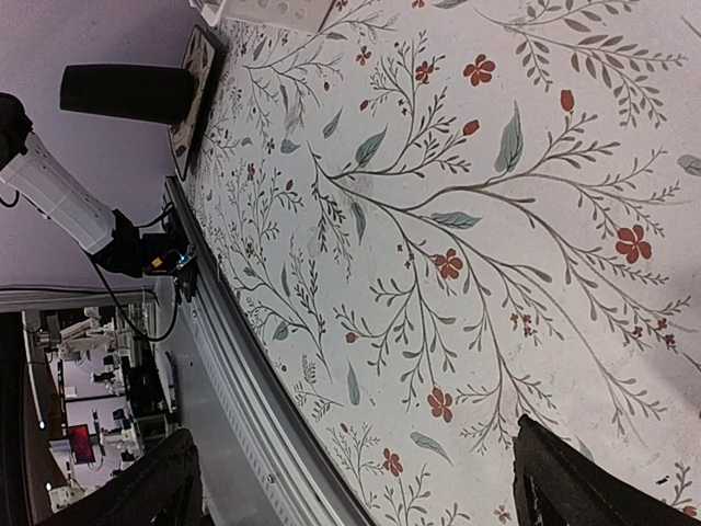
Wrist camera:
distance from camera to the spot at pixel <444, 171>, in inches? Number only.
7.0
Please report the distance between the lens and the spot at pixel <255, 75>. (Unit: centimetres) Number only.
34.8
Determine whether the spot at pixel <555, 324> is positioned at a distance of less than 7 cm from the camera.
No
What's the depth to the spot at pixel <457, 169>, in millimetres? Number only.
171
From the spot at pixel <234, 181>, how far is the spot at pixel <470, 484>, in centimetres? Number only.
35.7
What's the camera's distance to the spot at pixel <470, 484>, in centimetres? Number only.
16.5
